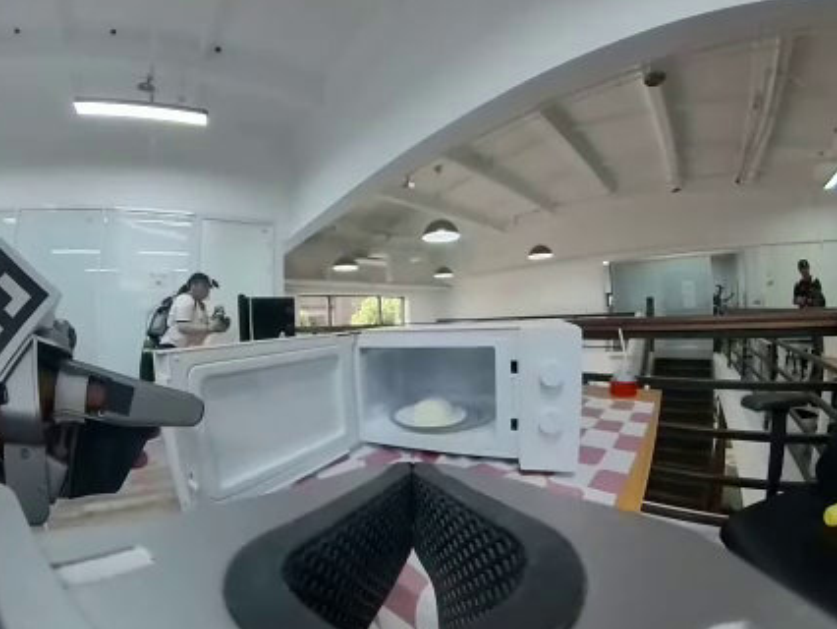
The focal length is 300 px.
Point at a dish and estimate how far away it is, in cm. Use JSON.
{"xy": [433, 413], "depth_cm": 62.3}
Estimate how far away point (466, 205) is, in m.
5.326
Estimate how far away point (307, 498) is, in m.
0.080
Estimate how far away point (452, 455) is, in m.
0.555
